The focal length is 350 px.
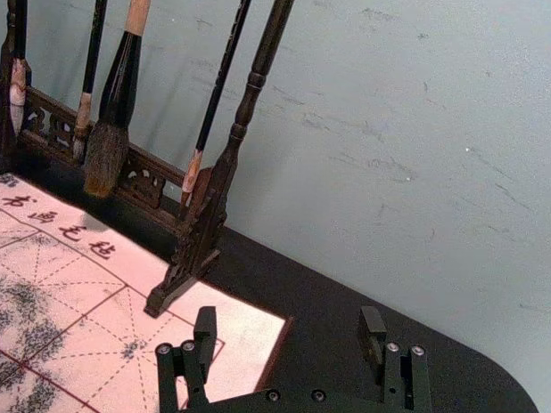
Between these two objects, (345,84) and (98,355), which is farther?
(345,84)

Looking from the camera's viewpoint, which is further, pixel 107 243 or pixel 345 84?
pixel 345 84

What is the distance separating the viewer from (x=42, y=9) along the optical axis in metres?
0.442

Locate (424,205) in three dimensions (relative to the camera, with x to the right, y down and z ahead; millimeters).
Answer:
(162, -1, 382)

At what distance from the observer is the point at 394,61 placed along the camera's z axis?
1.136ft

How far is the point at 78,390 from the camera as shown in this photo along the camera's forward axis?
0.220 m

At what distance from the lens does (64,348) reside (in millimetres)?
239

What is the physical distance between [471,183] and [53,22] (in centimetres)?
53.6

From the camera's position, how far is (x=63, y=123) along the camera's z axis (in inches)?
13.32

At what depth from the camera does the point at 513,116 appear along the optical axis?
33.3 cm

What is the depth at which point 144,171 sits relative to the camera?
0.326 m

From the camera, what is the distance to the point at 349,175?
1.293 feet

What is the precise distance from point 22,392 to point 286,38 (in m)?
0.369

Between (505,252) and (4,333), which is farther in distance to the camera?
(505,252)

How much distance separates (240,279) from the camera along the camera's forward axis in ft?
1.224

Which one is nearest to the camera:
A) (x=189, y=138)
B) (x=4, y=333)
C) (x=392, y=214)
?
(x=4, y=333)

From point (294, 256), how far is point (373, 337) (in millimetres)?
296

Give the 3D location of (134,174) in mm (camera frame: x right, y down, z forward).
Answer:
(-132, -30, 326)

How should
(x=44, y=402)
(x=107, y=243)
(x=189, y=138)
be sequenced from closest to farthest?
(x=44, y=402) → (x=107, y=243) → (x=189, y=138)

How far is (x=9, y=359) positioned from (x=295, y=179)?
0.991 feet

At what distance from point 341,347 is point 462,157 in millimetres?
225

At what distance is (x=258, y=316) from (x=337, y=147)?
7.79 inches

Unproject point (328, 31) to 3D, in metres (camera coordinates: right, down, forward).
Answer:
(0.054, -0.178, 0.354)
